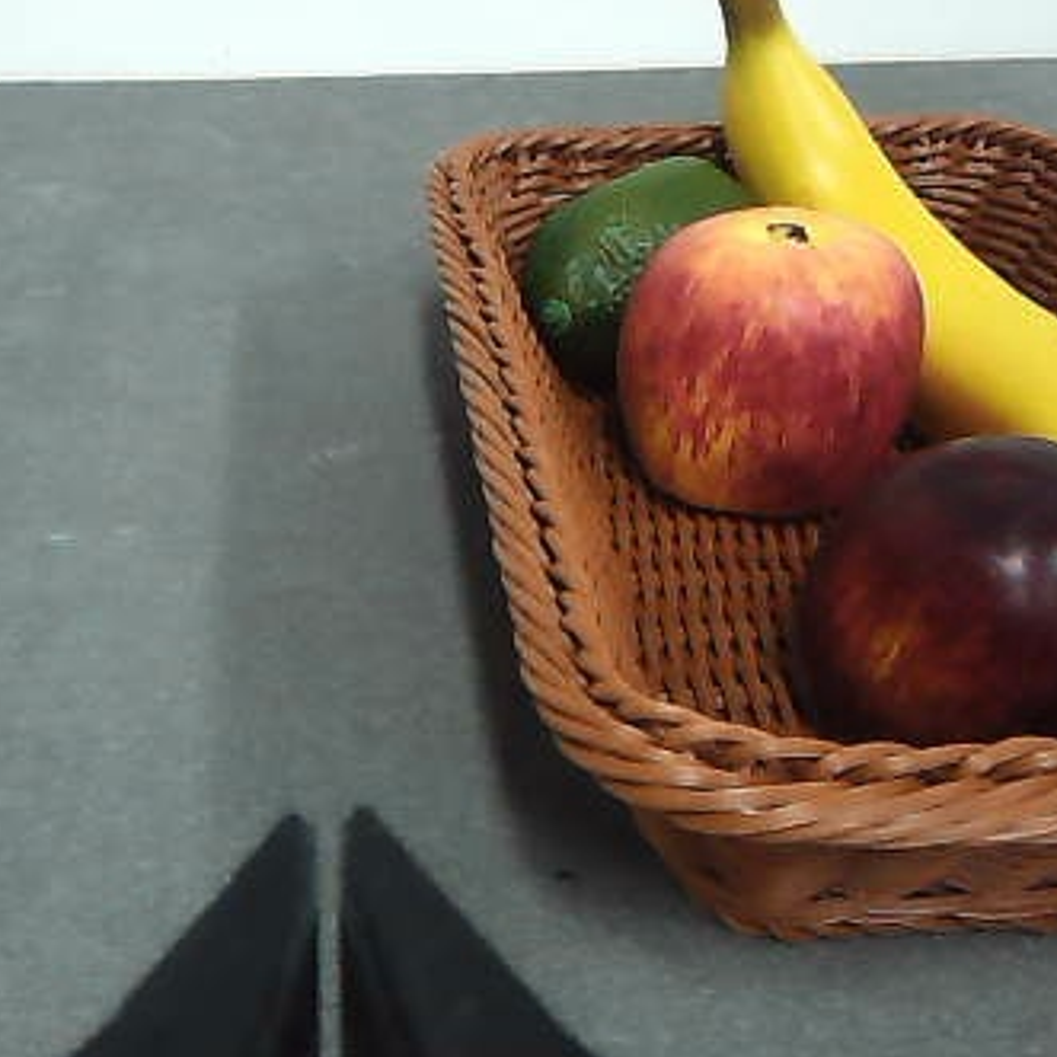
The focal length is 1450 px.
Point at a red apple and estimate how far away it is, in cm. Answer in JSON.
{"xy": [771, 336], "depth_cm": 31.8}
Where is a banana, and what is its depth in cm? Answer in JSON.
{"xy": [1013, 368], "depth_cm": 34.2}
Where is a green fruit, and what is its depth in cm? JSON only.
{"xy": [595, 247], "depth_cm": 38.5}
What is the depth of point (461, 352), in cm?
32.6
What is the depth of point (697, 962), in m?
0.26
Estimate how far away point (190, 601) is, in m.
0.34
